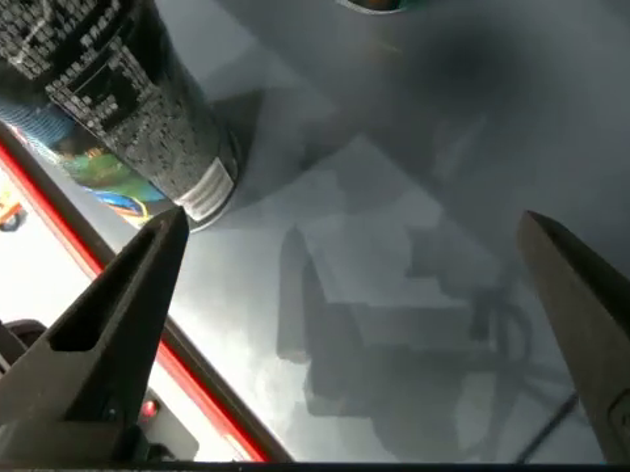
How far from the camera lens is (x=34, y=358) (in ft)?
0.243

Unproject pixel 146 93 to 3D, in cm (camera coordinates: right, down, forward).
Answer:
(-4.8, -4.1, 12.3)

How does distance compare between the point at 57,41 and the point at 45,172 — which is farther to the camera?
the point at 45,172

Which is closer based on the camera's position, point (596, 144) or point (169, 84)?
point (169, 84)

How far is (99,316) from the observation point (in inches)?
3.39

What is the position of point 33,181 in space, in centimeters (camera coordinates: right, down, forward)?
(-15.0, -2.9, 23.1)

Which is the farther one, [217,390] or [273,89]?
[273,89]

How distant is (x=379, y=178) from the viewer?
0.750 ft

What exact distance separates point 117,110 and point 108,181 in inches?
1.38

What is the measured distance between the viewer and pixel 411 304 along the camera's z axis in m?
0.211

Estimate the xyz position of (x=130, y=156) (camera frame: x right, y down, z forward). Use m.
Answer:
(-0.060, -0.026, 0.139)

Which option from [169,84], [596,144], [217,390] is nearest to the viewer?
[169,84]

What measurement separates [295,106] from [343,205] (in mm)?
64

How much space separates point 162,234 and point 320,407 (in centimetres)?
12.7

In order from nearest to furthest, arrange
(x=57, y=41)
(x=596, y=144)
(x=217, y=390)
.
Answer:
(x=57, y=41)
(x=217, y=390)
(x=596, y=144)

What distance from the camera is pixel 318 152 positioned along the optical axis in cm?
23.3

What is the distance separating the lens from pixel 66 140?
118mm

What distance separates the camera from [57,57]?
95mm

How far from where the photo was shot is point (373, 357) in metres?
0.204

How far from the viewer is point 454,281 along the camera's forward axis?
21.4 centimetres

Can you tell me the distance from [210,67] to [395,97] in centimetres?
10.8

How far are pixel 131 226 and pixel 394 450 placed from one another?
168 mm

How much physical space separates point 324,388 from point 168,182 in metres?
0.116
